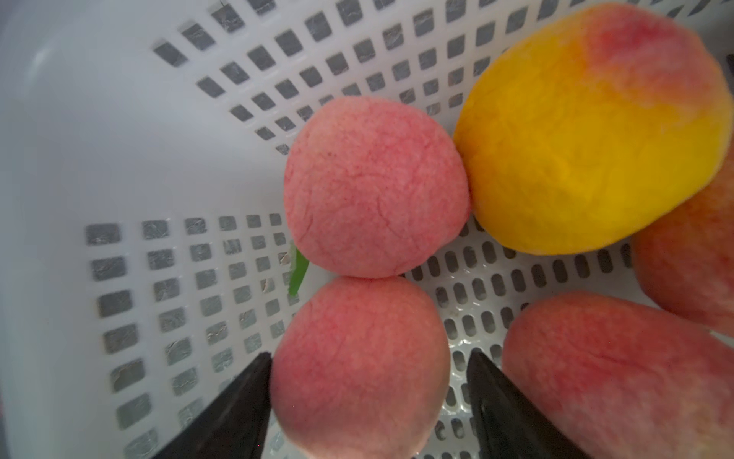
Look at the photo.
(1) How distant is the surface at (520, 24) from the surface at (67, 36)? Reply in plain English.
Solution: Between the surface at (67, 36) and the surface at (520, 24), the distance is 137 mm.
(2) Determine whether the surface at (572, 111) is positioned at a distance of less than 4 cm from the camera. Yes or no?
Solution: No.
